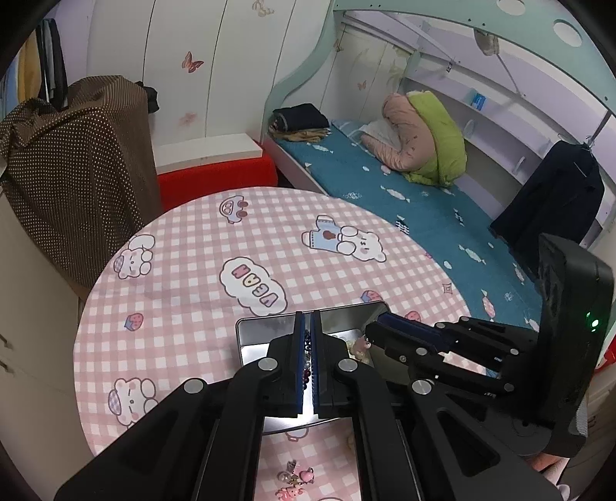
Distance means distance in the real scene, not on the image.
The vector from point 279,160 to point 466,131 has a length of 129.2 cm.
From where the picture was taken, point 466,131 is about 120.4 cm away.
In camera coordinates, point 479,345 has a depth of 12.6 cm.
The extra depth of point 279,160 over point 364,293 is 101.1 cm.
